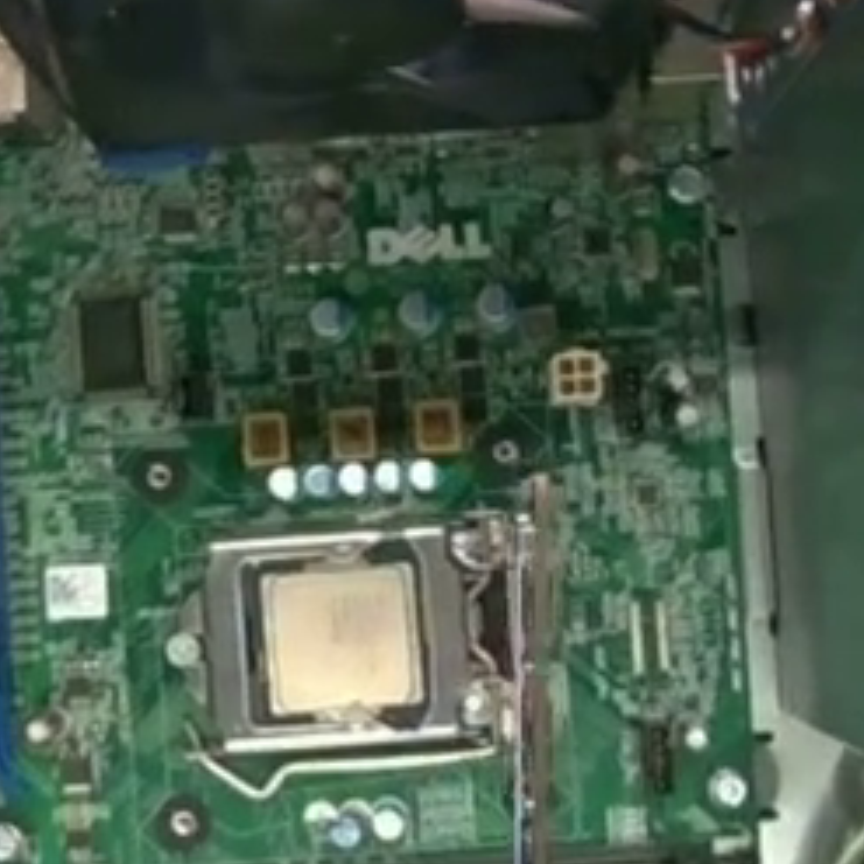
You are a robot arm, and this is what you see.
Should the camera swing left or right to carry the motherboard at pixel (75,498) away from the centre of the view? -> right
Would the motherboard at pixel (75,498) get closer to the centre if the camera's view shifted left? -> yes
